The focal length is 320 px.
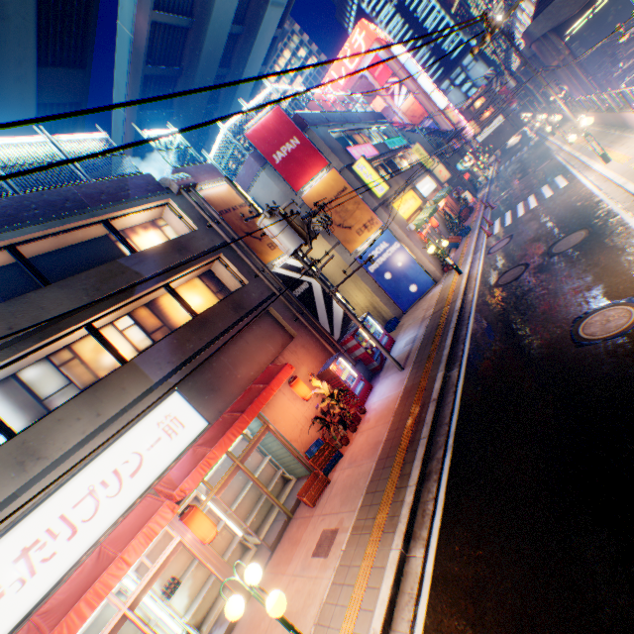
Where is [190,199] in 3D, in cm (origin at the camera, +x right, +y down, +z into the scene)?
(-525, -488, 1319)

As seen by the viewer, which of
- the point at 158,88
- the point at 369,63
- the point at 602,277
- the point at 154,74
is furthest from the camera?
the point at 369,63

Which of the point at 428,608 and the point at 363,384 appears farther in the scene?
the point at 363,384

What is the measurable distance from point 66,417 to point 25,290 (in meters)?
4.42

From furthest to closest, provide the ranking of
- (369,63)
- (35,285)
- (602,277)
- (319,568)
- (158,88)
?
(369,63) → (158,88) → (35,285) → (602,277) → (319,568)

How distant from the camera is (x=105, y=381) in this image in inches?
333

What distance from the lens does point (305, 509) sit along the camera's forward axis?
31.3ft

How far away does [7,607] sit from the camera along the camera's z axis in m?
5.95

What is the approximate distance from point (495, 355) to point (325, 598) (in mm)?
7234

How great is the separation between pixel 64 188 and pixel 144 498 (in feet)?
32.8

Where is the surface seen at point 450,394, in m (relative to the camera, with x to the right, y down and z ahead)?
(3.84, 2.24, 9.12)

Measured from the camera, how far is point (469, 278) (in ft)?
52.3

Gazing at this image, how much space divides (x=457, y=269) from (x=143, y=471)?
16107 millimetres

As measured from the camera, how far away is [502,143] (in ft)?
239

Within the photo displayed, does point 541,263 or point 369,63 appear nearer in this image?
point 541,263

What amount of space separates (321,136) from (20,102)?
1760 centimetres

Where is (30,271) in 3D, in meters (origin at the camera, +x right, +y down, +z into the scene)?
(-8.72, -1.37, 9.64)

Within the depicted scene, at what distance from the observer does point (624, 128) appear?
15750mm

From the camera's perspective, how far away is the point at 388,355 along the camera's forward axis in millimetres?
12391

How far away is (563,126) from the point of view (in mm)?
30438

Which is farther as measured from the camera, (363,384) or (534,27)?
(534,27)

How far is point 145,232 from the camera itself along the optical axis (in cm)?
1270

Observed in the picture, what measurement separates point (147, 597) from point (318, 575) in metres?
4.89
